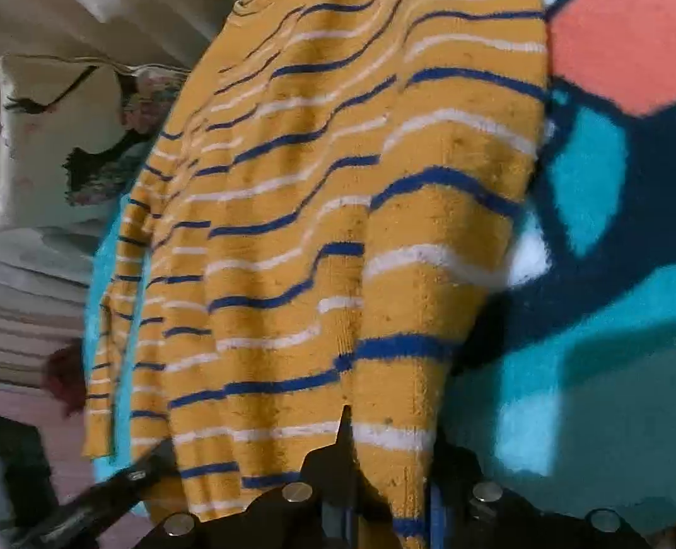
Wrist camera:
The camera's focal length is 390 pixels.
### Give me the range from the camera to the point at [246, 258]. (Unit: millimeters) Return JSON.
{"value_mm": 188}

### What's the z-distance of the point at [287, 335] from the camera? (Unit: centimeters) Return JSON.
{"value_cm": 16.2}

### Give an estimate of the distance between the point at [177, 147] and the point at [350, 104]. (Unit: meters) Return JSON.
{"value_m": 0.257}

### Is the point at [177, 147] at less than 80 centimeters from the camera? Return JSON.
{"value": true}

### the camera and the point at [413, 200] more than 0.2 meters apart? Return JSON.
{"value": false}

